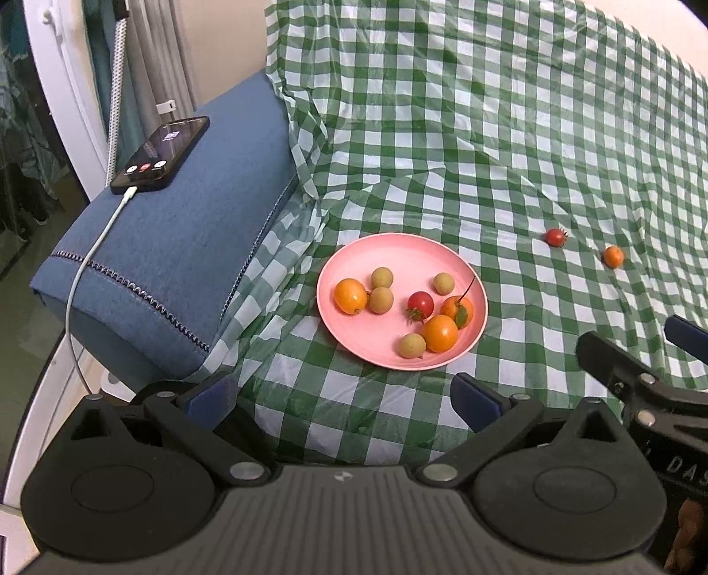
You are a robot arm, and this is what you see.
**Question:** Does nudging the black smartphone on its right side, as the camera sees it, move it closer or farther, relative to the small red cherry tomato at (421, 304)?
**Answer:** farther

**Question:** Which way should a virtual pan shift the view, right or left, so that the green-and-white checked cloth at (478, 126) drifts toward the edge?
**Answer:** left

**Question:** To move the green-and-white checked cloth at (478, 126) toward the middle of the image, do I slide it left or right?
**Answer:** left

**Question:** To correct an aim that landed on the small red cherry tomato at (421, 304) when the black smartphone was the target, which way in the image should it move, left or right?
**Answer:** left

